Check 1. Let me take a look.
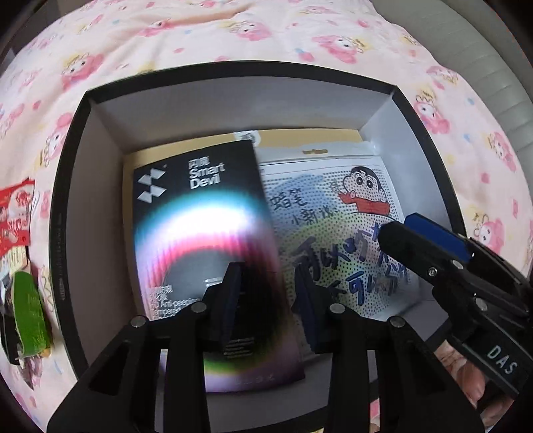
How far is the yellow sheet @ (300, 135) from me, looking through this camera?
205 mm.
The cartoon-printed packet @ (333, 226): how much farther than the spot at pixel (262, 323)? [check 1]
42 mm.
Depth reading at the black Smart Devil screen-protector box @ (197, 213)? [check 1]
138 mm.
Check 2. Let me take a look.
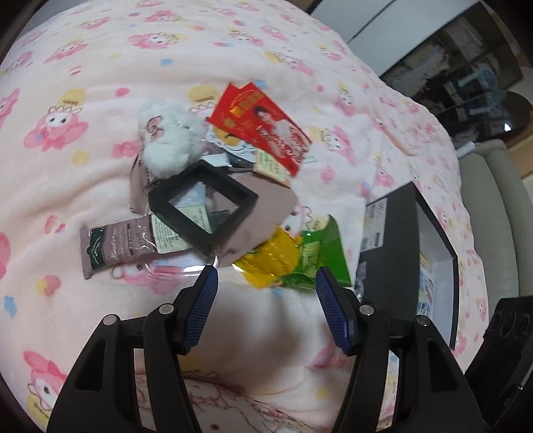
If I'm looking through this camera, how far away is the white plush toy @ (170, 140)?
150 mm.
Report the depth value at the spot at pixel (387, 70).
1150 mm.
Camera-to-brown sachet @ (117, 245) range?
132 mm.
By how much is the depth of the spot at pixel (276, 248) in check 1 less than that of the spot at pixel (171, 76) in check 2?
64 mm.
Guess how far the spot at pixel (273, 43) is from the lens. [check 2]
374 mm.
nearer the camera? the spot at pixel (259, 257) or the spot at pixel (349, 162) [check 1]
The spot at pixel (259, 257).
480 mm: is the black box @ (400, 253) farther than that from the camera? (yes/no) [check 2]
No.
